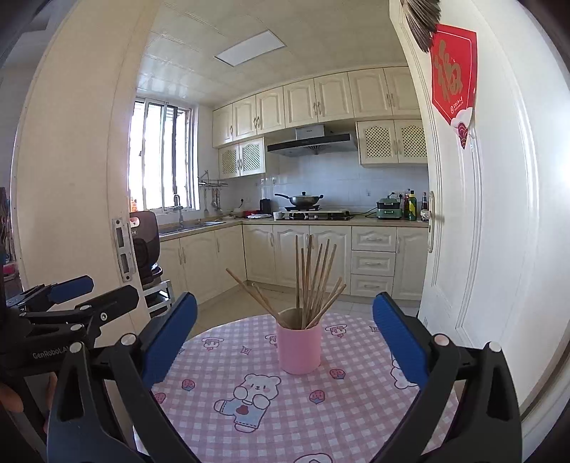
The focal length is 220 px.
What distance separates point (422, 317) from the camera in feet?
2.551

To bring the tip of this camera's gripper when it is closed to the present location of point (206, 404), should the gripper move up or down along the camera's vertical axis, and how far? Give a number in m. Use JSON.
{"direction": "down", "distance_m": 0.245}

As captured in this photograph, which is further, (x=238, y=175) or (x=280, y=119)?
(x=238, y=175)

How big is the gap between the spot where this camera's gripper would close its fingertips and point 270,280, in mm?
2308

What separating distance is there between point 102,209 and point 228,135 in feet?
8.244

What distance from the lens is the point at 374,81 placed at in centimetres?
160.9

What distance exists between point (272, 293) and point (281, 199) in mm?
1150

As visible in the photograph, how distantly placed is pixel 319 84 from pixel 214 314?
248.0cm

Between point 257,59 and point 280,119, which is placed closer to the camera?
point 257,59

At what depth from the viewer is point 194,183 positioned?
8.198 ft

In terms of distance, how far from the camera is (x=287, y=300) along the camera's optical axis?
210.7 cm

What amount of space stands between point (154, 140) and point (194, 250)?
1369mm

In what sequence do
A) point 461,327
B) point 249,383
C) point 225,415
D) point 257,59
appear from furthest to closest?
point 257,59
point 461,327
point 249,383
point 225,415

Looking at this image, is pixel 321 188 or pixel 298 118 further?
pixel 321 188

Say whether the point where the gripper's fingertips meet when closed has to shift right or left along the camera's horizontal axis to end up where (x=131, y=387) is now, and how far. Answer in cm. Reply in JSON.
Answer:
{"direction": "left", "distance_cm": 4.9}

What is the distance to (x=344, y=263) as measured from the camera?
6.353ft

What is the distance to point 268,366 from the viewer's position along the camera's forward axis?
367 mm

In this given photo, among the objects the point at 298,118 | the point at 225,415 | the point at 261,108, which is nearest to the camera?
the point at 225,415

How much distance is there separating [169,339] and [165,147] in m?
2.657

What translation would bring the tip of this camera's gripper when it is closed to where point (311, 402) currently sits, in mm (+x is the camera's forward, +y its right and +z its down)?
(141, 42, 235)

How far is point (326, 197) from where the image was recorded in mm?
2451

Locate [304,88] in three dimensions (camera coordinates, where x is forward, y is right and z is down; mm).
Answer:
(1955, 208, -1511)

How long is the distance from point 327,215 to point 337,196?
41.0 centimetres

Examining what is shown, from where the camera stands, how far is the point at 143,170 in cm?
190.7

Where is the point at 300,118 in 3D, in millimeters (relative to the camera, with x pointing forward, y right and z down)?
(2047, 167, -1165)

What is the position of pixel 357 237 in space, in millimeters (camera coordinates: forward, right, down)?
(1840, 635, 51)

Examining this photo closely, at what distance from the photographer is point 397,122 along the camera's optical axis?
1.699 metres
